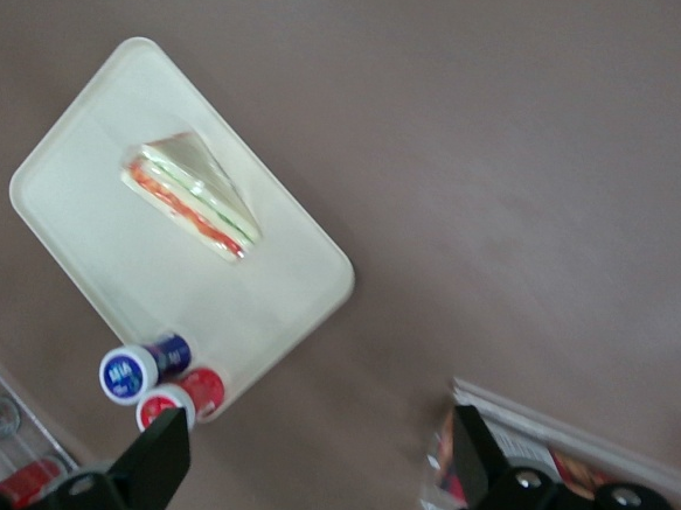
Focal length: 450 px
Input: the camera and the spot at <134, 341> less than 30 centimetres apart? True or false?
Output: False.
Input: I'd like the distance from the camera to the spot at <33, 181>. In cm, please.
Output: That's 55.9 centimetres.
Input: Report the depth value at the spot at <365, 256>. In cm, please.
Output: 47.2 centimetres from the camera.
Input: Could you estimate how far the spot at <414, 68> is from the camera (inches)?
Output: Somewhere near 17.8 inches.
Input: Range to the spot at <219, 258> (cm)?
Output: Around 50.9 centimetres.
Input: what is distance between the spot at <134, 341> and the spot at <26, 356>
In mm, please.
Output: 161 millimetres or so.
